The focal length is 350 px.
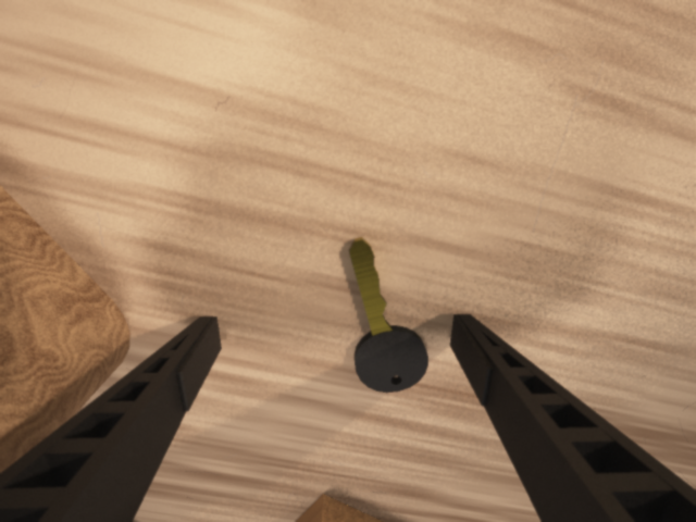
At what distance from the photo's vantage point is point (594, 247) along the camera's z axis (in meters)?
0.11

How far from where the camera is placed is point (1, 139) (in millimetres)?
94

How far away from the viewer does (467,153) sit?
0.10 metres

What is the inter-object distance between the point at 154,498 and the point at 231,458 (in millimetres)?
41

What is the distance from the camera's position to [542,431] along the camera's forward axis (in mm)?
67

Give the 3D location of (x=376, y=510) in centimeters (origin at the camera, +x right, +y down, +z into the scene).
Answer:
(1.3, 11.1, 15.4)

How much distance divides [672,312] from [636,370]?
2.5 cm

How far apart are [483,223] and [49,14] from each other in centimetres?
12.6

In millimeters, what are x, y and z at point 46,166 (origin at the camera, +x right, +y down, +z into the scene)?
(-85, -26, 97)

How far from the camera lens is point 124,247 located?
0.11 m

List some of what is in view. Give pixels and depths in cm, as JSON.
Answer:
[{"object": "key", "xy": [383, 338], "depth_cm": 11.7}]

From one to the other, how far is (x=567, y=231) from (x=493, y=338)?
43 millimetres

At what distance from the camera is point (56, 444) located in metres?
0.06

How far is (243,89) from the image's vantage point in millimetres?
92

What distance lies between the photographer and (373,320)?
0.376 feet
